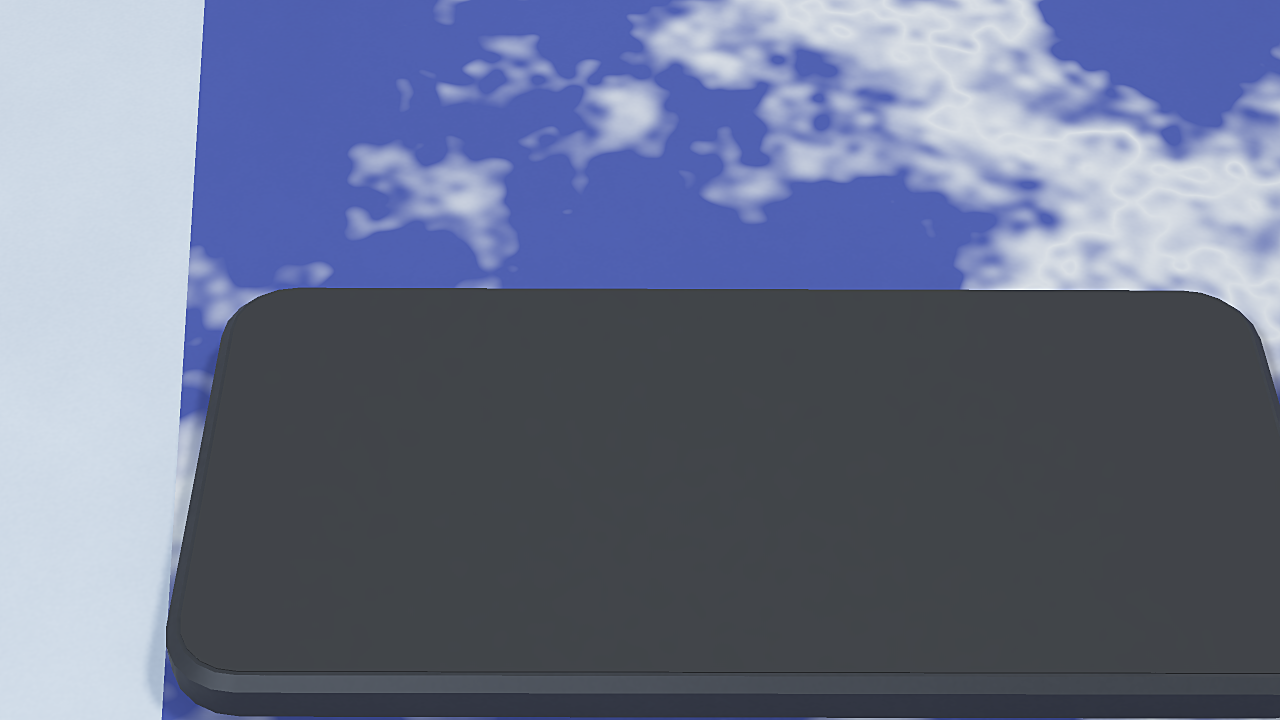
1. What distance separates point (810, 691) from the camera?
About 260 mm.
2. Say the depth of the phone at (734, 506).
About 279 mm.
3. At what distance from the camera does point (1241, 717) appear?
About 264 mm.
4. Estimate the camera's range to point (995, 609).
About 267 mm.
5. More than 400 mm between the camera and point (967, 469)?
No.
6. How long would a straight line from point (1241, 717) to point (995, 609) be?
About 33 mm.
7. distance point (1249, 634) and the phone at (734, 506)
About 66 mm.
